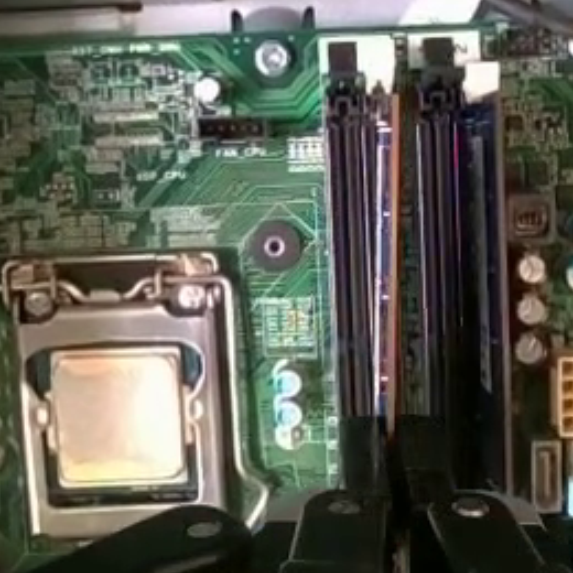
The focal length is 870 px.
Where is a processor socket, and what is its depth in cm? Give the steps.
Location: (117, 435)
Edge pixels: (114, 349), (121, 488)
Apparent span = √((121 - 114)² + (488 - 349)²) = 139 px
Physical span ≈ 3.3 cm
Distance = focal length × physical span / apparent span = 870 × 3.3 / 139 = 20.7 cm
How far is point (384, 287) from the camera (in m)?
0.184
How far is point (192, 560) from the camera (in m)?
0.103
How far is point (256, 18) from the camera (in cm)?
20.8
